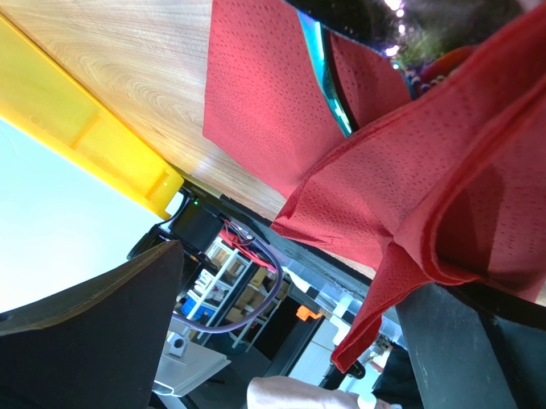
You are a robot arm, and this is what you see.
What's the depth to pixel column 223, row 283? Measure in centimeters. The depth is 476.7cm.
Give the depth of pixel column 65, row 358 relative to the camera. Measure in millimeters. Roughly 74mm.
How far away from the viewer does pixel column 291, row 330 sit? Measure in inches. Maybe 177.5in.
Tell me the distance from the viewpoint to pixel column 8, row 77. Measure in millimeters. Around 289mm.
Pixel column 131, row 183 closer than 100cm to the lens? yes
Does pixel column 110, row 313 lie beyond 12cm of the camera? no
